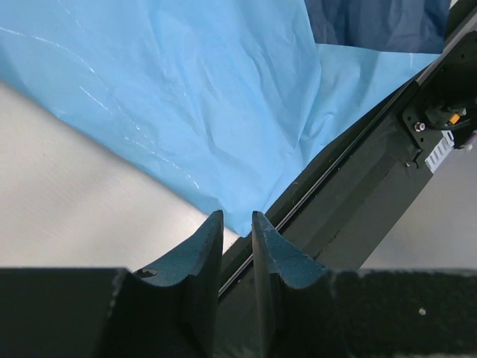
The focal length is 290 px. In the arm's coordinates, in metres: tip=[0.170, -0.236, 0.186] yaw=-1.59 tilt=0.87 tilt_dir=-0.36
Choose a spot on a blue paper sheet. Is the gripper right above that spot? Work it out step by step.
Blue paper sheet: pixel (218, 95)
Where the gripper would land: (181, 189)
Offset right in the image ≈ 0.037 m
Offset up in the image ≈ 0.096 m
Image right, in the arm's axes = (cos(yaw), sin(yaw)) = (cos(-1.59), sin(-1.59)) = (-0.019, -1.000)
Image up, in the arm's axes = (-sin(yaw), cos(yaw)) = (1.000, -0.019)
Move = offset right × image right + offset up × image up = 0.037 × (-0.019, -1.000) + 0.096 × (1.000, -0.019) = (0.095, -0.039) m
Target = tip + move = (0.170, -0.236) + (0.095, -0.039) = (0.265, -0.275) m
Length of the move = √(0.095² + (-0.039)²) = 0.103 m
Lined up (within 0.02 m)? 0.103 ≥ 0.02, so no
